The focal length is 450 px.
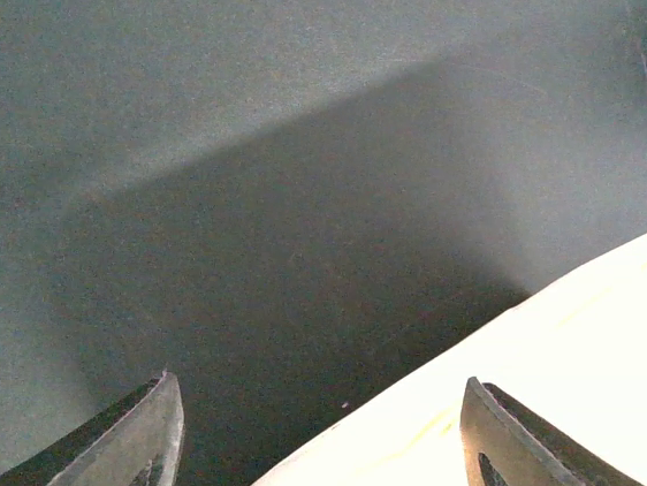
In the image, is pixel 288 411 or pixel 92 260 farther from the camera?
pixel 288 411

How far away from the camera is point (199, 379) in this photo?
0.157m

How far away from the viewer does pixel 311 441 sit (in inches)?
7.12

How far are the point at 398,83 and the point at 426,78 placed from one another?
0.013 meters

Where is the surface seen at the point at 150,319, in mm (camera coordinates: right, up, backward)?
(-57, -25, -146)

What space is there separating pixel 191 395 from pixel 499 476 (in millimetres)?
110

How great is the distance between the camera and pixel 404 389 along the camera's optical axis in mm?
195

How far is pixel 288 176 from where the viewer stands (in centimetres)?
16.0

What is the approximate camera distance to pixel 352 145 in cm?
17.0

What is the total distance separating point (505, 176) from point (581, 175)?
0.180ft

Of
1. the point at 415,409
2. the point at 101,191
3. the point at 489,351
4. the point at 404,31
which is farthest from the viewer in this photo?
the point at 489,351

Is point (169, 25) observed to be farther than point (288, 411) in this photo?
No

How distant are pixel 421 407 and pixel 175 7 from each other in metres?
0.178

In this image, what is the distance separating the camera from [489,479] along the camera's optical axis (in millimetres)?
81

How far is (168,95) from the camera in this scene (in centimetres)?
13.8

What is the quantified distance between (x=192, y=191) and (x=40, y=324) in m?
0.060

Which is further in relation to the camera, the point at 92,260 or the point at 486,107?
the point at 486,107

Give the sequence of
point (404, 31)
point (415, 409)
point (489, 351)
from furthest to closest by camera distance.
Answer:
point (489, 351) > point (415, 409) > point (404, 31)

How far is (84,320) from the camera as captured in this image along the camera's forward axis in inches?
5.41

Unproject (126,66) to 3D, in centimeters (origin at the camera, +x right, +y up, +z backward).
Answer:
(-5.8, 5.2, -13.2)

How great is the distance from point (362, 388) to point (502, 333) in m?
0.078

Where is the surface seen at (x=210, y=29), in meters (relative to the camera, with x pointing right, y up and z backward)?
(-0.035, 0.067, -0.141)

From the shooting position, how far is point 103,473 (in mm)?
62
